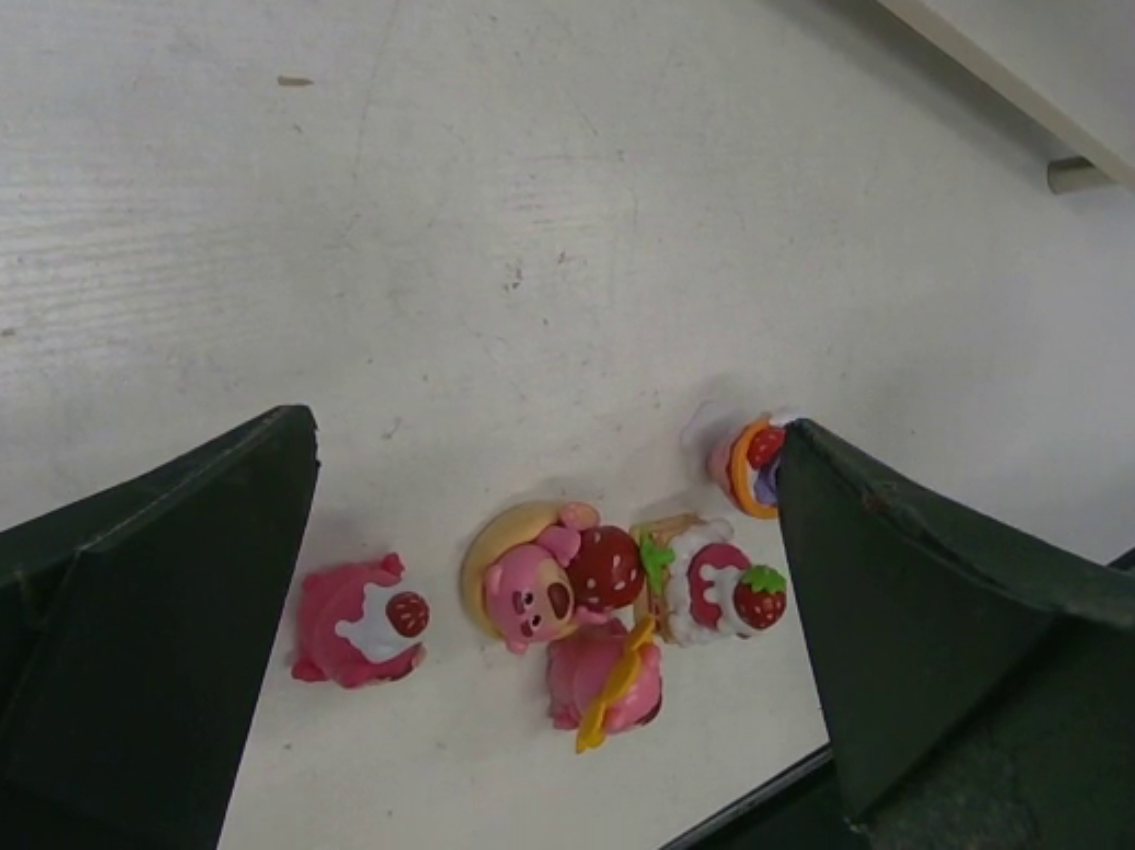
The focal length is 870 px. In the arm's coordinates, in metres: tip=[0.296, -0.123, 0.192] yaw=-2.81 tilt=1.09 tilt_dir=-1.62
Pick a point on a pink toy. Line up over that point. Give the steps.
Pink toy: at (603, 669)
Where the gripper would land: (263, 416)
Gap right in the image ≈ 0.118 m
Gap up in the image ≈ -0.094 m
Image right, in the arm's axes = (cos(yaw), sin(yaw)) = (cos(-2.81), sin(-2.81)) = (-0.946, -0.326)
Image up, in the arm's axes = (-sin(yaw), cos(yaw)) = (0.326, -0.946)
Move = gap right · image right + gap up · image up = 0.118 · (-0.946, -0.326) + (-0.094) · (0.326, -0.946) = (-0.142, 0.050) m
Target = tip + move = (0.296, -0.123) + (-0.142, 0.050) = (0.154, -0.073) m
Distance to move = √((-0.142)² + 0.050²) = 0.151 m
Lined up before moving (within 0.02 m)? 0.151 ≥ 0.02, so no
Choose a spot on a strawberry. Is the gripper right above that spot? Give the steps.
Strawberry: at (759, 599)
Where the gripper would land: (263, 416)
Gap right in the image ≈ 0.175 m
Gap up in the image ≈ -0.071 m
Image right, in the arm's axes = (cos(yaw), sin(yaw)) = (cos(-2.81), sin(-2.81)) = (-0.946, -0.326)
Image up, in the arm's axes = (-sin(yaw), cos(yaw)) = (0.326, -0.946)
Move = gap right · image right + gap up · image up = 0.175 · (-0.946, -0.326) + (-0.071) · (0.326, -0.946) = (-0.189, 0.010) m
Target = tip + move = (0.296, -0.123) + (-0.189, 0.010) = (0.107, -0.113) m
Distance to move = √((-0.189)² + 0.010²) = 0.189 m
Lined up (within 0.02 m)? 0.189 ≥ 0.02, so no
